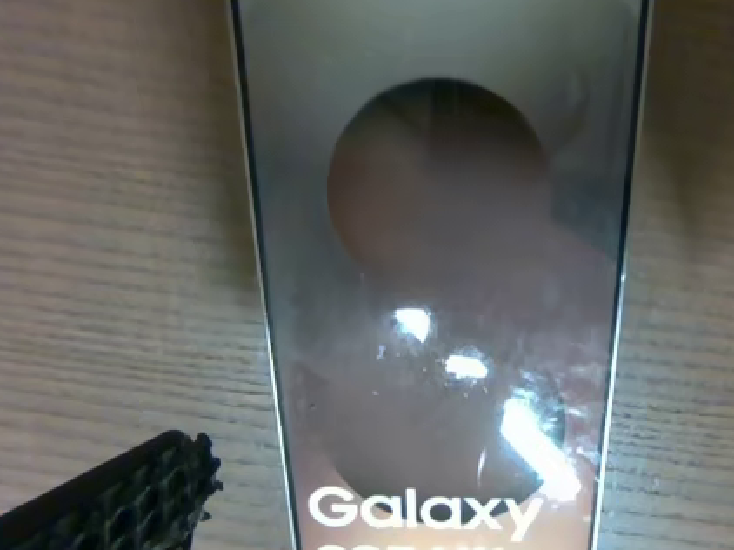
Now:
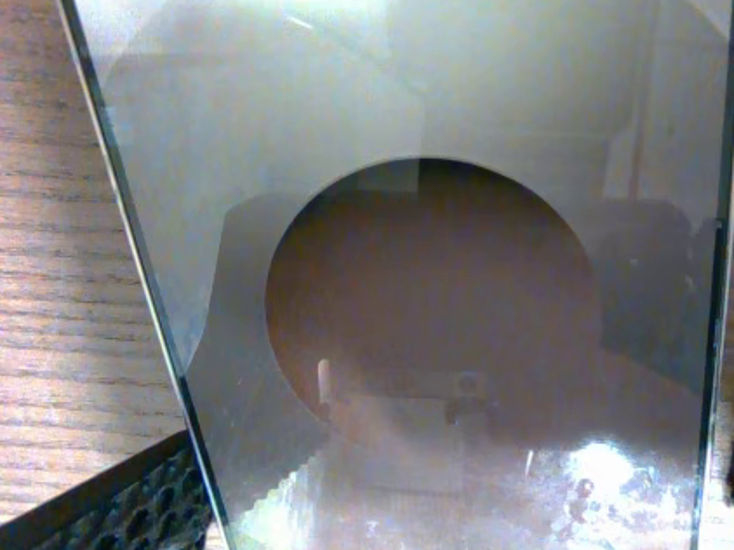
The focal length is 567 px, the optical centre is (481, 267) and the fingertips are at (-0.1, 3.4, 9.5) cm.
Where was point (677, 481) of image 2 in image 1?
[599, 325]
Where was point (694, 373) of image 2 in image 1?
[612, 247]
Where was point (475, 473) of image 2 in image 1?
[459, 311]
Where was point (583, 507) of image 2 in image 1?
[532, 342]
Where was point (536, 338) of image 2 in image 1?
[510, 216]
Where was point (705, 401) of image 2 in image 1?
[619, 266]
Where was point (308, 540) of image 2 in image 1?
[333, 361]
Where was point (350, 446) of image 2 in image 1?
[373, 281]
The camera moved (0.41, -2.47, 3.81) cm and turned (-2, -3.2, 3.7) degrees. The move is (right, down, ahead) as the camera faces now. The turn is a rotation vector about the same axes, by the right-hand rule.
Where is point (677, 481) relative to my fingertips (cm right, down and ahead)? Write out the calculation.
In image 1: (599, 325)
Lens distortion: small
Without the rotation = (599, 325) rotated by (2, 3.2, -3.7) degrees = (635, 297)
Shift in y = 297 − 481 = -184 px
Pixels from centre = 297 − 267 = 30 px
Depth = (focal length × move down − pixels from centre × move ahead) ÷ shift = (567 × (-2.47) − 30 × 3.81) ÷ (-184) = (-1400.49 − 114.3) ÷ (-184) = -1514.79 ÷ (-184) = 8.2 cm
Right of the camera = (x − centre x) × depth ÷ focal length = (677 − 481) × 8.2 ÷ 567 = 2.8 cm
Down from the camera = (y − centre y) × depth ÷ focal length = (481 − 267) × 8.2 ÷ 567 = 3.1 cm
Offset = (right, down, depth) − fingertips = (2.8, 3.1, 8.2) − (-0.1, 3.4, 9.5) = (2.9, -0.3, -1.3) cm
Would the fingertips close on that exact spot? maybe
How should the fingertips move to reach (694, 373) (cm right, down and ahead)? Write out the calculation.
In image 1: (612, 247)
Lens distortion: small
Without the rotation = (612, 247) rotated by (2, 3.2, -3.7) degrees = (644, 217)
Shift in y = 217 − 373 = -156 px
Pixels from centre = 217 − 267 = -50 px
Depth = (focal length × move down − pixels from centre × move ahead) ÷ shift = (567 × (-2.47) − (-50) × 3.81) ÷ (-156) = (-1400.49 − (-190.5)) ÷ (-156) = -1209.99 ÷ (-156) = 7.8 cm
Right of the camera = (x − centre x) × depth ÷ focal length = (694 − 481) × 7.8 ÷ 567 = 2.9 cm
Down from the camera = (y − centre y) × depth ÷ focal length = (373 − 267) × 7.8 ÷ 567 = 1.5 cm
Offset = (right, down, depth) − fingertips = (2.9, 1.5, 7.8) − (-0.1, 3.4, 9.5) = (3.0, -1.9, -1.7) cm
Would the fingertips close on that exact spot? no
